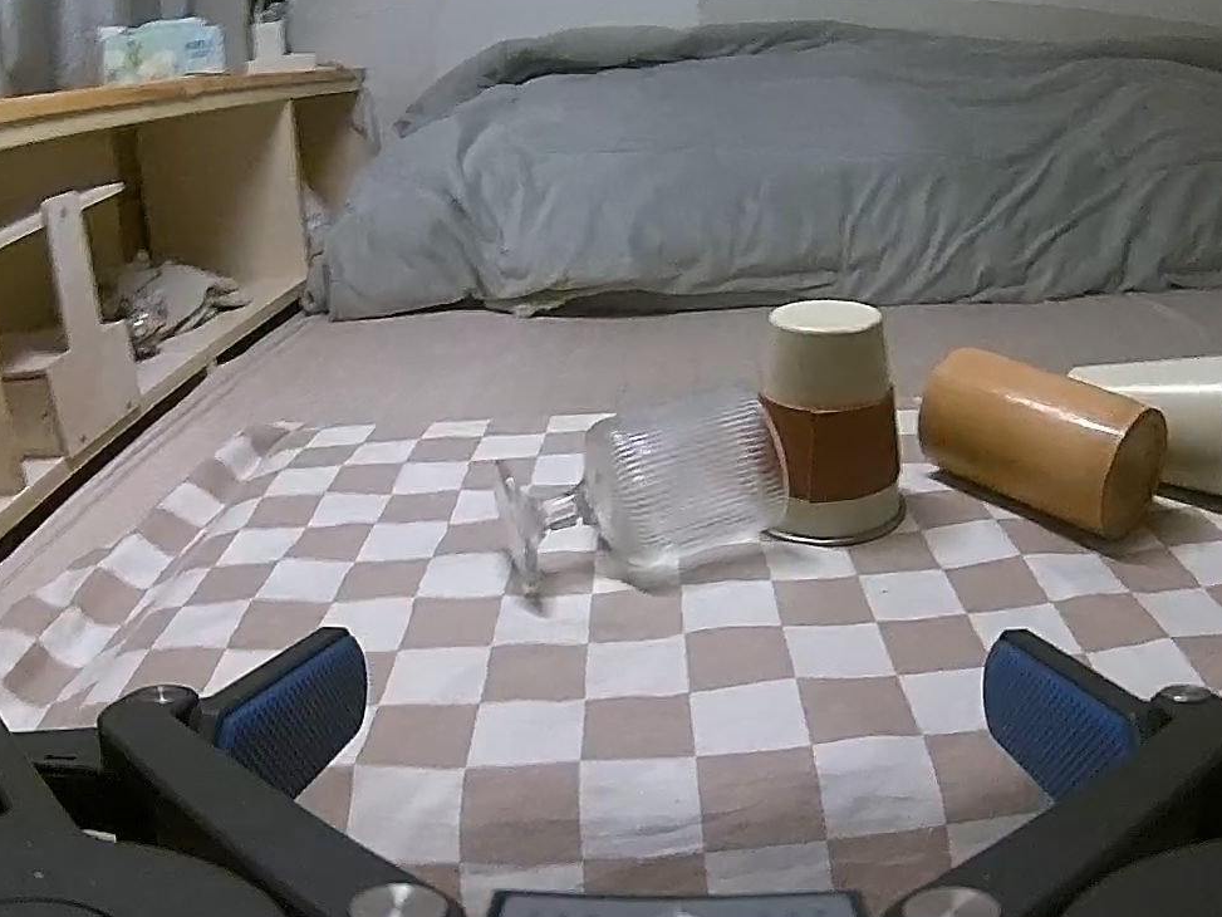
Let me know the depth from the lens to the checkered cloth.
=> In this image, the depth of the checkered cloth is roughly 32.3cm.
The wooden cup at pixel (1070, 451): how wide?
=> A grasp on the wooden cup at pixel (1070, 451) requires a jaw opening of about 6.7cm.
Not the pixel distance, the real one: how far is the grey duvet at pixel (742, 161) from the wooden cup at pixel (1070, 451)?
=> The wooden cup at pixel (1070, 451) lies at a distance from the grey duvet at pixel (742, 161) of about 83.3cm.
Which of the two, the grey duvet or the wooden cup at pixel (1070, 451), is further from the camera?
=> Depth comparison of the grey duvet and the wooden cup at pixel (1070, 451): the farther is the grey duvet.
